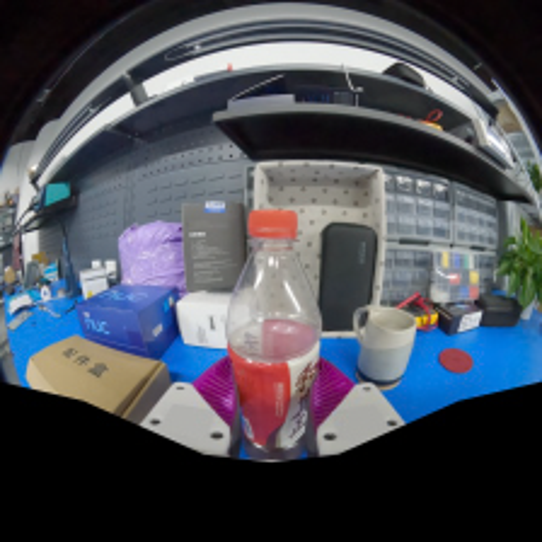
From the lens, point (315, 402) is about 3.3 in away.
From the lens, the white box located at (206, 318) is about 14.6 in away.
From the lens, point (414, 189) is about 16.0 in away.
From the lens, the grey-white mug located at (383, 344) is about 9.1 in away.
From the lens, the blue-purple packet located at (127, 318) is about 11.0 in away.
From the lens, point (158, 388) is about 8.4 in away.
